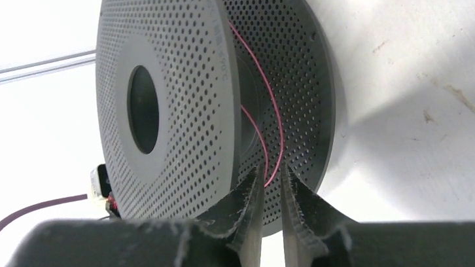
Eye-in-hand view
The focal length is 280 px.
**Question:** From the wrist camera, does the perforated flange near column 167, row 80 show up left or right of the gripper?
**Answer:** left

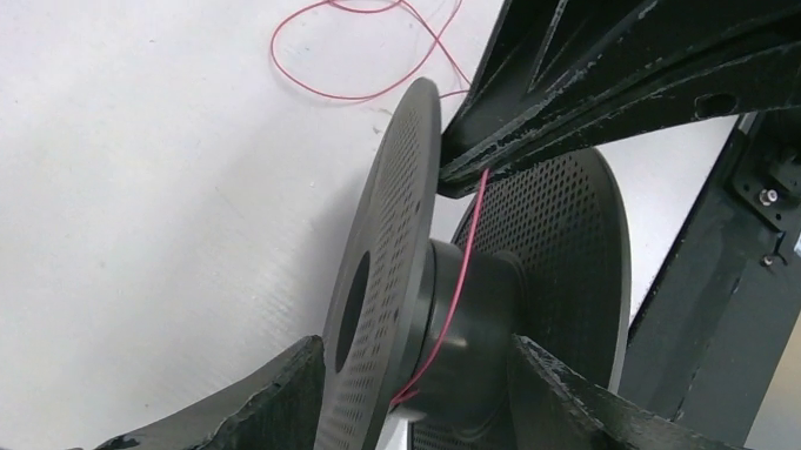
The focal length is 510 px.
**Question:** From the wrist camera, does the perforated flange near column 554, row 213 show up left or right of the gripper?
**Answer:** right

